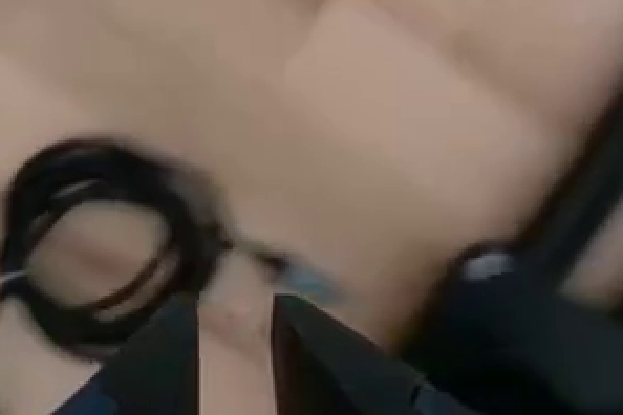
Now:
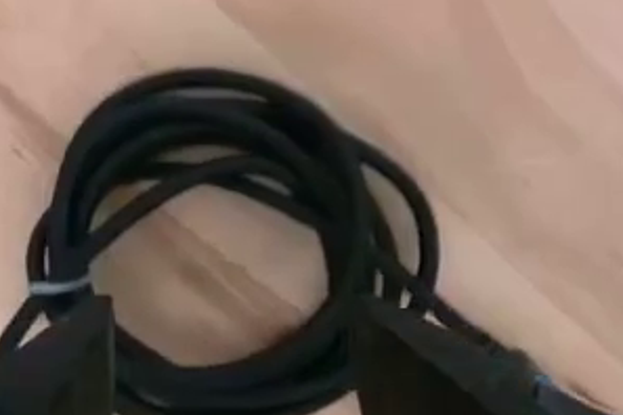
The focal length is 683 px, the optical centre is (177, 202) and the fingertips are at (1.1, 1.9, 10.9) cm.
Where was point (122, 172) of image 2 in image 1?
[36, 209]
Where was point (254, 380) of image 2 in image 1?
[129, 312]
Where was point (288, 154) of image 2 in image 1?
[125, 176]
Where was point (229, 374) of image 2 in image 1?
[110, 310]
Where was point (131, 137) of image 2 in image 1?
[35, 186]
